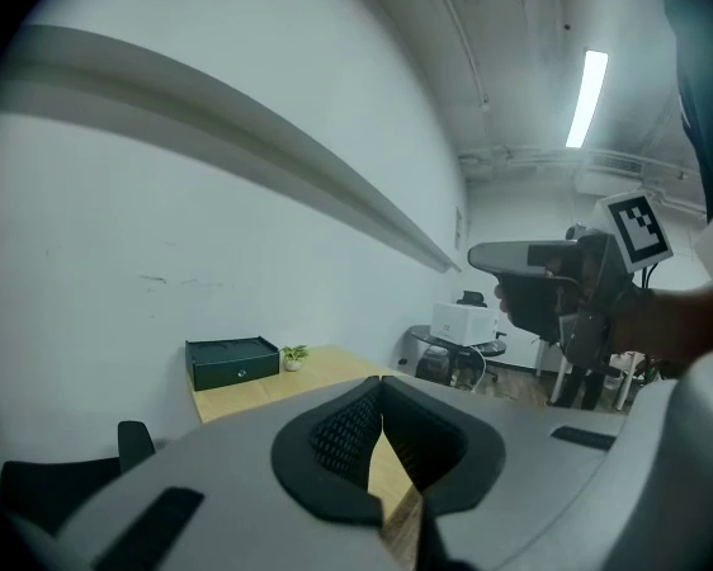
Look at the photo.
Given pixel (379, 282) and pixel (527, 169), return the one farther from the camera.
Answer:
Pixel (527, 169).
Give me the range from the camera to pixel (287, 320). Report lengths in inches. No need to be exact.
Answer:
28 inches.
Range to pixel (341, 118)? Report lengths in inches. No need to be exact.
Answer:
23 inches.
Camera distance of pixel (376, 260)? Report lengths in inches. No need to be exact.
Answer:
45 inches.
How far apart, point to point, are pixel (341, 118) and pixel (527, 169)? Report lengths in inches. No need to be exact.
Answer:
127 inches.
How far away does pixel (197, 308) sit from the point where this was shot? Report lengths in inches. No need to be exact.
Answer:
19 inches.
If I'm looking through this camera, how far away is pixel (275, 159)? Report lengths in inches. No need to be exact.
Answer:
23 inches.
